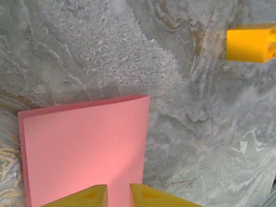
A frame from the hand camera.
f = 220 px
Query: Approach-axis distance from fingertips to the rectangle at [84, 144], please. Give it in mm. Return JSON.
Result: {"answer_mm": 52}
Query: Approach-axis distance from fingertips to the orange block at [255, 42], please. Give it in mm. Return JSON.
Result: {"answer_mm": 147}
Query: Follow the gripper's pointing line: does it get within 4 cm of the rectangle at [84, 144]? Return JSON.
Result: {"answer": true}
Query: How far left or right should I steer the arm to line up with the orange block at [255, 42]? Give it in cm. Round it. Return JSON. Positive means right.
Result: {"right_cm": 13}
